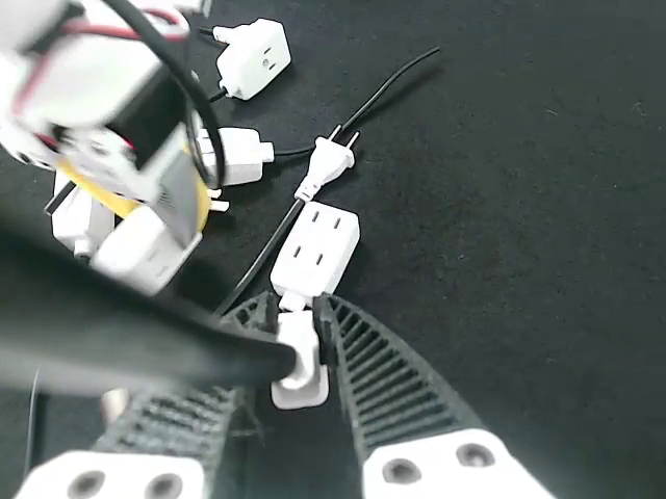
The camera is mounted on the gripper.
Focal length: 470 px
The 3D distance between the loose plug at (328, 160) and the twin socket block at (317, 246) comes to 6cm.
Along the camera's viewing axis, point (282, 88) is 31cm out.
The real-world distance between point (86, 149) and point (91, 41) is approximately 3cm.
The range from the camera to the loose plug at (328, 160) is 27cm.
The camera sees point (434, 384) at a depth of 9cm.
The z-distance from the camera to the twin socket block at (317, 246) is 23cm.
